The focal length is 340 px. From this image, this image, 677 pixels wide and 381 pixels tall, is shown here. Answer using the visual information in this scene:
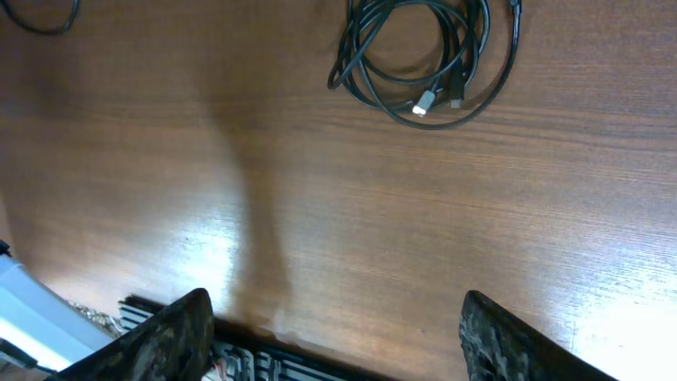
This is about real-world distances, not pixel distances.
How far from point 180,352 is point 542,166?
13.64 inches

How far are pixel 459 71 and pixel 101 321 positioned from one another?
2.583 feet

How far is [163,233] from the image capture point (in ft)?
1.820

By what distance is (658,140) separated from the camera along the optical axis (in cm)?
28.8

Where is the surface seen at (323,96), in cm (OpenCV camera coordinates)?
(-1.4, -10.7, 39.7)

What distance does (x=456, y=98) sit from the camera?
12.84 inches

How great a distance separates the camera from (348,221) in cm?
42.0

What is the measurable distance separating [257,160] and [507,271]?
0.323 m

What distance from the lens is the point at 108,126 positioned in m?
0.549

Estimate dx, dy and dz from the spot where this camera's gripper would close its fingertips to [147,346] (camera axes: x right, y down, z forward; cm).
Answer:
(-3.5, -0.5, -3.0)

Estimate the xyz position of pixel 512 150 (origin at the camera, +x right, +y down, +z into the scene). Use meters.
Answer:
(0.173, -0.037, 0.333)

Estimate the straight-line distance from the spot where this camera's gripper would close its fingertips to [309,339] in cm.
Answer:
43.3

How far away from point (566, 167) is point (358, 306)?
282mm

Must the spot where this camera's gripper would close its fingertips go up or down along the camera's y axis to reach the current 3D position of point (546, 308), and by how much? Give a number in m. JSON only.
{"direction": "down", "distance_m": 0.089}

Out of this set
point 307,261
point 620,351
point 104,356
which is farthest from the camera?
point 307,261

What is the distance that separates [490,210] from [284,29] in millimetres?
305

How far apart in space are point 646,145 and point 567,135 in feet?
0.194

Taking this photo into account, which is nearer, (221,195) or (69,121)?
(221,195)

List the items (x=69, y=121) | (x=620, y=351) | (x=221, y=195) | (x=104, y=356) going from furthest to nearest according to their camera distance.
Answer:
(x=69, y=121) > (x=221, y=195) > (x=620, y=351) > (x=104, y=356)

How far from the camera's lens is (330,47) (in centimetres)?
38.1

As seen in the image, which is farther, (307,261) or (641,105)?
(307,261)

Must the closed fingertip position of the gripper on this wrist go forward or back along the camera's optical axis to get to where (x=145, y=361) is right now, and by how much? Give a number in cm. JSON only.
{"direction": "back", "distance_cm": 3.3}

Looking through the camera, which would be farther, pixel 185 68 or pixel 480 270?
pixel 185 68

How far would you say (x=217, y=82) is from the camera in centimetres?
44.9

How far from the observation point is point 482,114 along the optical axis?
33.7cm

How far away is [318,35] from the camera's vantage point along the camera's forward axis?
1.256ft

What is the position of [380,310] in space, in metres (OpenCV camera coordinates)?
(0.056, 0.153, 0.431)
